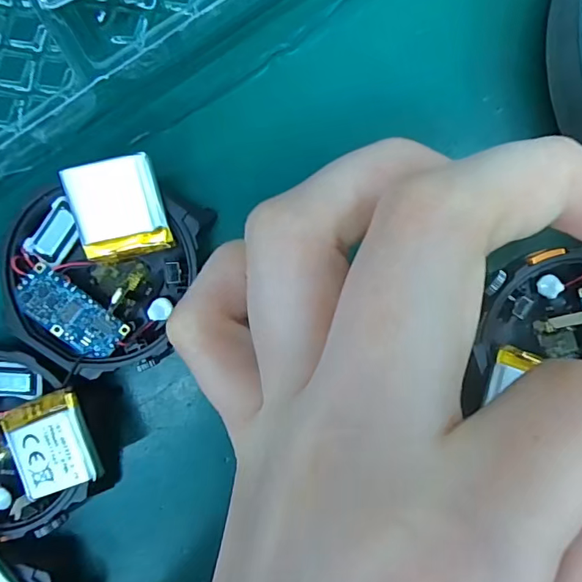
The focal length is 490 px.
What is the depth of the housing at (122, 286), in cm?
12.0
